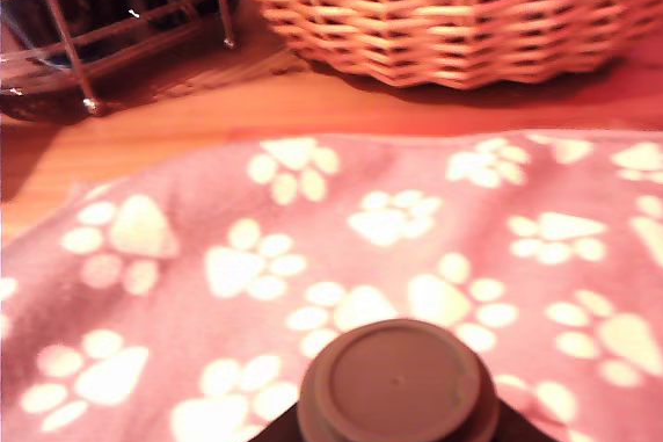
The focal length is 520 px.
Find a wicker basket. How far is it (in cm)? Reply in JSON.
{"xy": [464, 33], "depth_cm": 21.8}
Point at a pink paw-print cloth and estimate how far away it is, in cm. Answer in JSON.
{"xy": [383, 233], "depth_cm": 18.1}
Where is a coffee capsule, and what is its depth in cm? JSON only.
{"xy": [394, 400], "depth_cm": 8.6}
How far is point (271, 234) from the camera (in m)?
0.182
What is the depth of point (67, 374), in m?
0.143
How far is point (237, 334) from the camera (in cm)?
15.3
